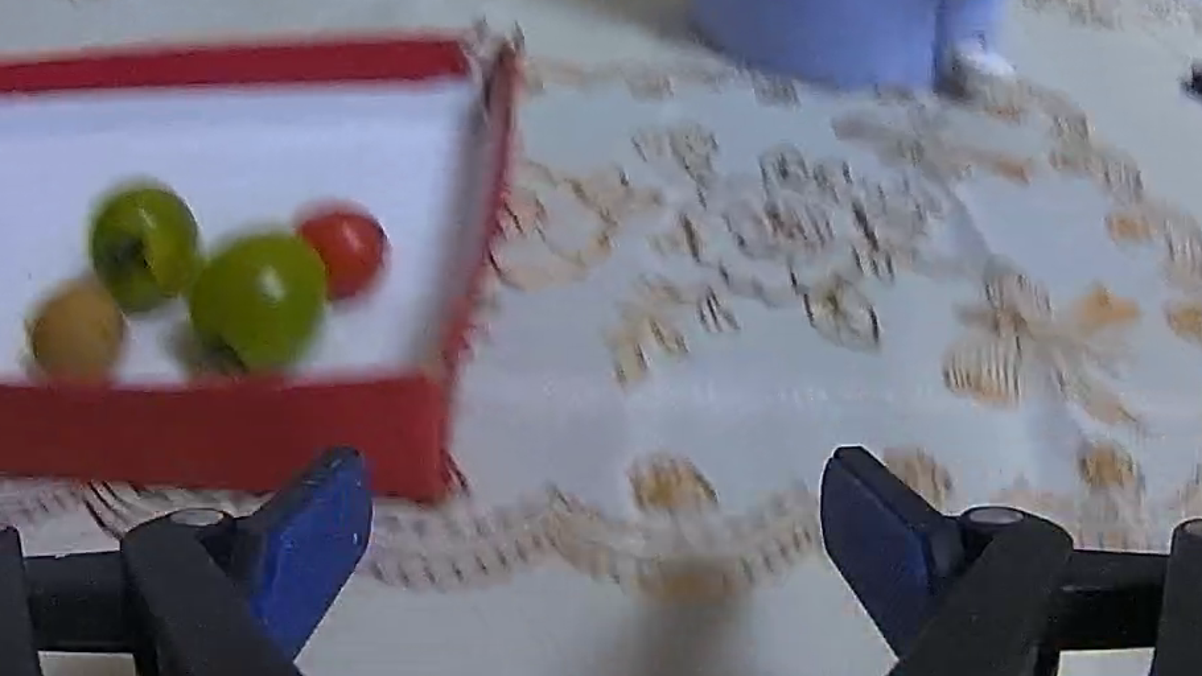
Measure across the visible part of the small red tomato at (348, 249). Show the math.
True size ~ 2.4 cm
Edges: (328, 206), (368, 288)
Size in the image = sqrt((368 - 328)**2 + (288 - 206)**2) = 91 px
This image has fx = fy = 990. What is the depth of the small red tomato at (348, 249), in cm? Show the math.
Distance = focal length * true size / size in the image = 990 * 2.4 / 91 = 26.1 cm
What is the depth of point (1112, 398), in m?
0.226
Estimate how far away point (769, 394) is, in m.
0.231
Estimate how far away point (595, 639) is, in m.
0.170
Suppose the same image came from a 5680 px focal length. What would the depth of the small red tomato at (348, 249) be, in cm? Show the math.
Distance = focal length * true size / size in the image = 5680 * 2.4 / 91 = 149.8 cm
